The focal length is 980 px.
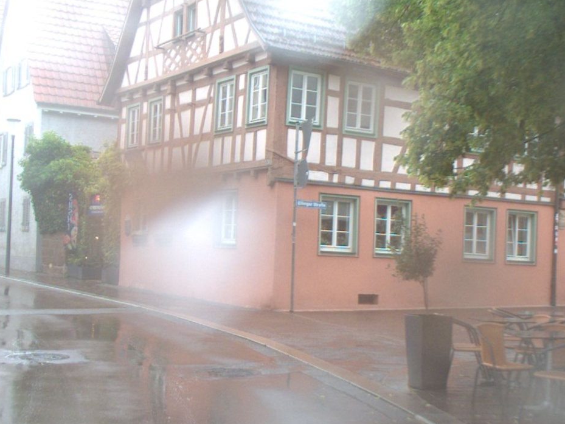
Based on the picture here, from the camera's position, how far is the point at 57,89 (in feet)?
118

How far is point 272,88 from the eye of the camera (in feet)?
70.7

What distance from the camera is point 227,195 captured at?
23.7 metres

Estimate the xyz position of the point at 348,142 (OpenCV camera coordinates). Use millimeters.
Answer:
(1508, -1500, 22380)

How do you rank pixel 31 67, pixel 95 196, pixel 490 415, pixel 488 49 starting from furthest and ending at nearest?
pixel 31 67
pixel 95 196
pixel 488 49
pixel 490 415

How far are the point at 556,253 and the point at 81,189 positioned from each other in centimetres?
1536

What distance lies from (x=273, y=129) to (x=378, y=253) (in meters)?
3.81

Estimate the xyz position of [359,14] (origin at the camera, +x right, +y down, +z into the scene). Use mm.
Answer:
(1138, -2781, 14593)

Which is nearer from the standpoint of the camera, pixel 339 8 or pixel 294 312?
pixel 339 8

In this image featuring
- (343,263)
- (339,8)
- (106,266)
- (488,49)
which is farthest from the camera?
(106,266)

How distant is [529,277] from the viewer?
2513cm

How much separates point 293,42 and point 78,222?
13.4 meters

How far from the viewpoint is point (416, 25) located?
13.3 meters

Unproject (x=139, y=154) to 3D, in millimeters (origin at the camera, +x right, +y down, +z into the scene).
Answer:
(-3908, -1491, 26967)

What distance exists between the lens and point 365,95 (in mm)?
25393

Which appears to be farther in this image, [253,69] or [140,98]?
[140,98]

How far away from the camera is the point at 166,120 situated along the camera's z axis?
2616cm

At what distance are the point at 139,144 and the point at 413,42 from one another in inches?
609

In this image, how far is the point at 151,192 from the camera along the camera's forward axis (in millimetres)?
27129

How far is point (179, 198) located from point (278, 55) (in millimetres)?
5697

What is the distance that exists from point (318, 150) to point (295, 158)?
0.64m

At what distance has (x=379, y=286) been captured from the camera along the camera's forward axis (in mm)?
22583

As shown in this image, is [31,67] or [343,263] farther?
[31,67]
